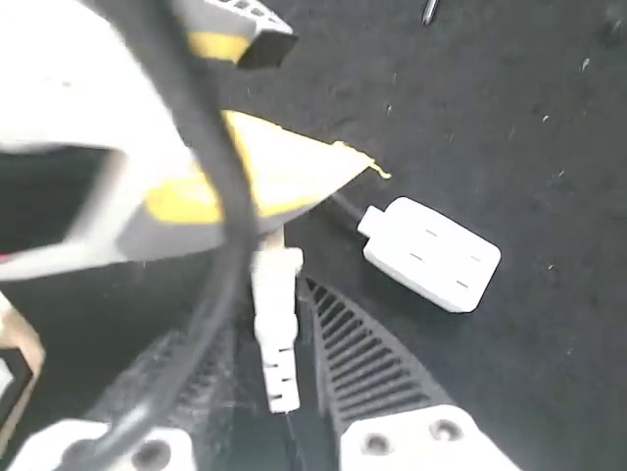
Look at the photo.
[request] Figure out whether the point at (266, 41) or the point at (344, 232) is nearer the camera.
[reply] the point at (266, 41)
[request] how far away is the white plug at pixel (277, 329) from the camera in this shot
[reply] 4.7 inches
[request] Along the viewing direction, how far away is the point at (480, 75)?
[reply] 8.7 inches
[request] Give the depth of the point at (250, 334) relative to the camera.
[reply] 4.7 inches
